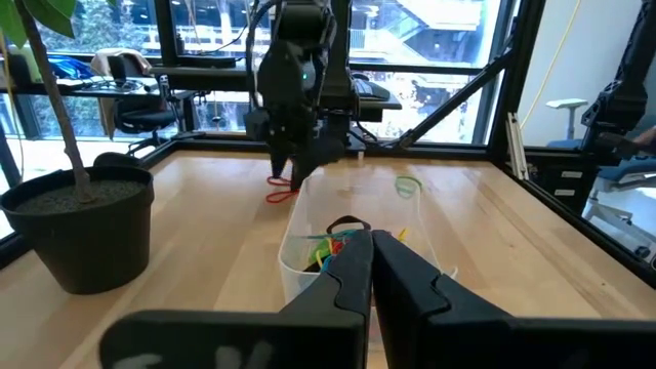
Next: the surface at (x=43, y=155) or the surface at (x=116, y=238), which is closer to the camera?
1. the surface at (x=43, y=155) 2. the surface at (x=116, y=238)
2.

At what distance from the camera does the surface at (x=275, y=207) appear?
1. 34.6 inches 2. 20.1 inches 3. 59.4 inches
2.

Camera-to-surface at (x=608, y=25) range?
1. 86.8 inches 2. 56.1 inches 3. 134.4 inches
1.

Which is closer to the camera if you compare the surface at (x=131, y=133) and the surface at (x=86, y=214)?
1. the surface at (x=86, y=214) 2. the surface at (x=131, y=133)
1.

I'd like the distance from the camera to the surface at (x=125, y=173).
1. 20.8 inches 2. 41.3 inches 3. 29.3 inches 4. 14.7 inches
4.

